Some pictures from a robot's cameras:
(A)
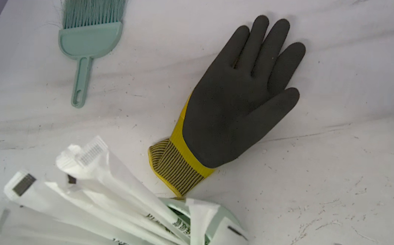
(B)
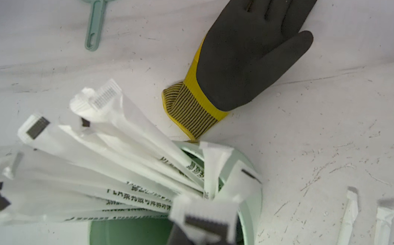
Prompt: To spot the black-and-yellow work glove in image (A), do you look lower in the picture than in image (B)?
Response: Yes.

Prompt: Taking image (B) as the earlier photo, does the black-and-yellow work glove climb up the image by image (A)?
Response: No.

